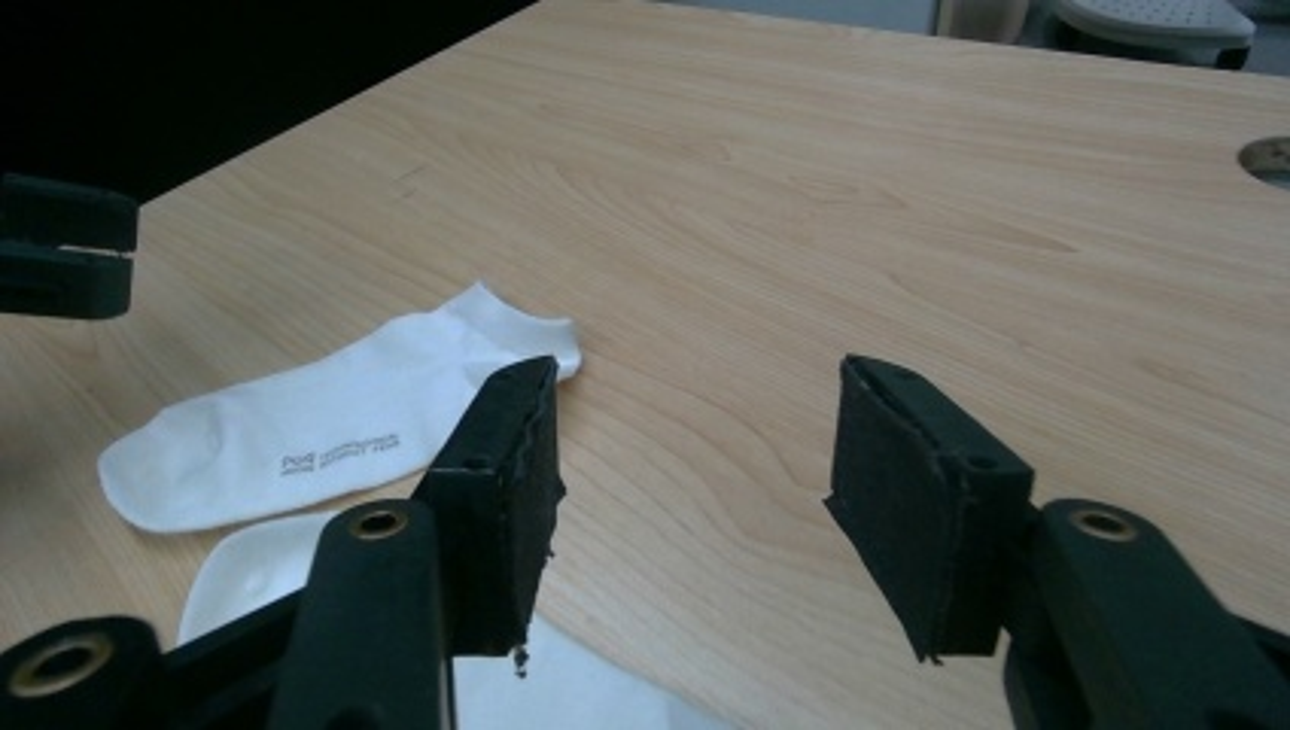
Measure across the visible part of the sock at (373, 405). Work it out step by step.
True size ≈ 17.2 cm
Opposite edges: (115, 509), (570, 327)
Apparent size = √((570 − 115)² + (509 − 327)²) = 490 px
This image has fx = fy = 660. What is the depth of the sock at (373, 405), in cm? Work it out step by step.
Depth = focal length × true size / apparent size = 660 × 17.2 / 490 = 23.2 cm
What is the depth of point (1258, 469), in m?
0.193
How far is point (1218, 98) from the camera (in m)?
0.334
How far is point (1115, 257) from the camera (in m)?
0.263
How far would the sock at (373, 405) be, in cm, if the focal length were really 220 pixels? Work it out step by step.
Depth = focal length × true size / apparent size = 220 × 17.2 / 490 = 7.7 cm
